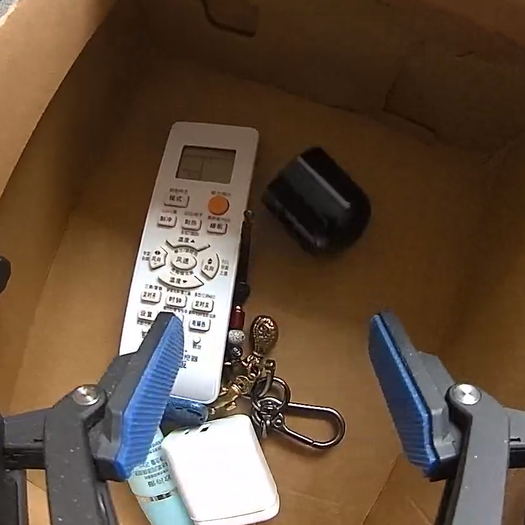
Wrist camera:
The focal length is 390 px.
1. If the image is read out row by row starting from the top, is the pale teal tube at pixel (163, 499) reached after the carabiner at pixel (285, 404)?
Yes
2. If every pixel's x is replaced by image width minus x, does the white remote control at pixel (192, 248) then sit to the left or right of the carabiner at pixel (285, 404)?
Right
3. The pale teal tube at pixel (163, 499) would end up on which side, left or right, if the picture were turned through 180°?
Right
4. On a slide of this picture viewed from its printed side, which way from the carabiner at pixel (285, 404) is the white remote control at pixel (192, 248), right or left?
Left
